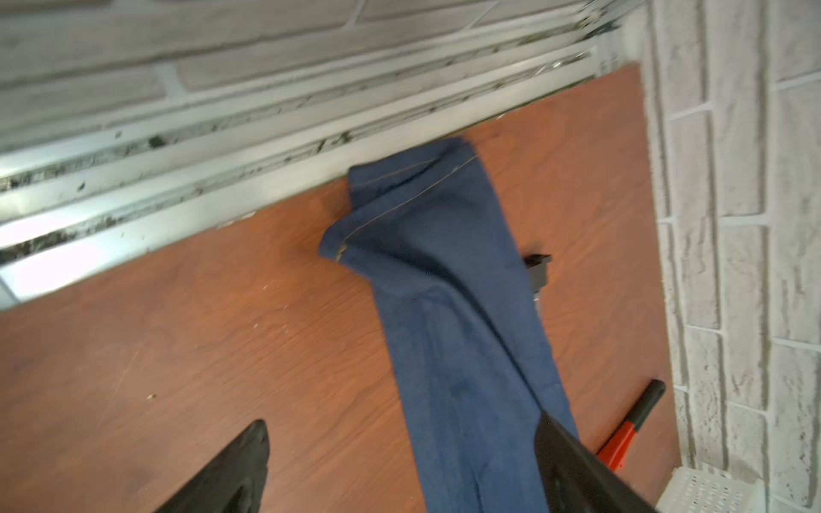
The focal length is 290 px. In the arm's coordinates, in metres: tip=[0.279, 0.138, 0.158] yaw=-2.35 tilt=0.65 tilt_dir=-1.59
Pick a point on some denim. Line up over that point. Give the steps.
Denim: at (423, 237)
Where the gripper would land: (308, 333)
Offset right in the picture ≈ 0.089 m
Offset up in the picture ≈ 0.068 m
Picture right, in the arm's axes = (cos(yaw), sin(yaw)) = (cos(-2.35), sin(-2.35)) = (-0.703, -0.711)
Picture up, in the arm's axes = (-sin(yaw), cos(yaw)) = (0.711, -0.703)
Move = offset right × picture right + offset up × picture up = 0.089 × (-0.703, -0.711) + 0.068 × (0.711, -0.703) = (-0.014, -0.111) m
Goal = tip + move = (0.279, 0.138) + (-0.014, -0.111) = (0.265, 0.027) m
Distance to move = √((-0.014)² + (-0.111)²) = 0.112 m
Lined up before the move (within 0.02 m)? 0.112 ≥ 0.02, so no
